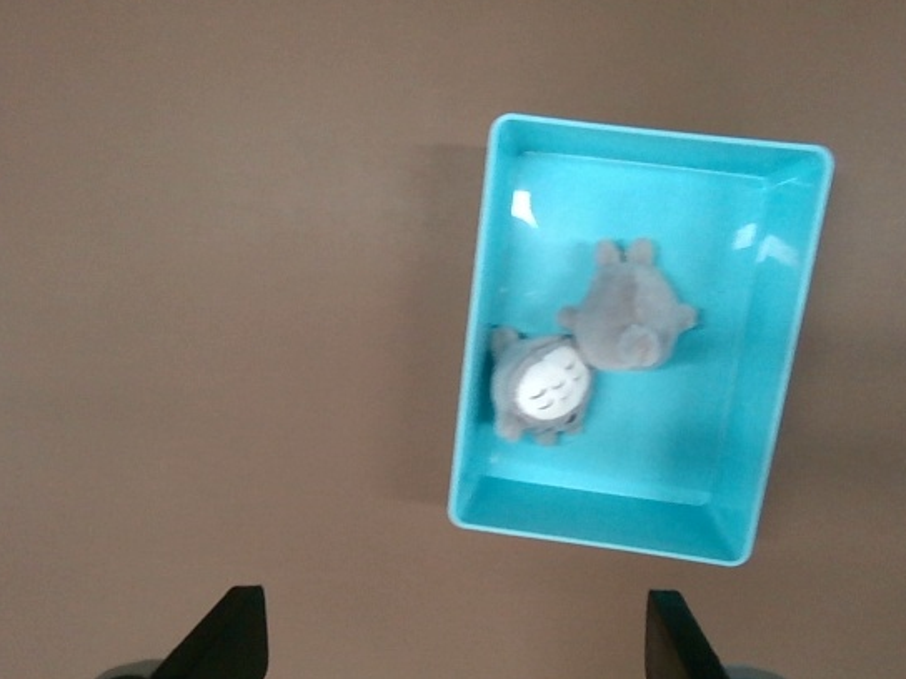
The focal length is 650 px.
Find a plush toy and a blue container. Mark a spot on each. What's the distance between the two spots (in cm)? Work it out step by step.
Plush toy: at (630, 318), depth ≈ 46.8 cm
Blue container: at (663, 475), depth ≈ 60.9 cm
Gap in the image plane ≈ 14.7 cm
Depth gap = 60.9 - 46.8 = 14.1 cm
Total distance = √(gap in the image plane² + depth gap²) = √(14.7² + 14.1²) = 20.4 cm
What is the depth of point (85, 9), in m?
0.571
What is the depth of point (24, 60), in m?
0.585
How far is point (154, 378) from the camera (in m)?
0.636
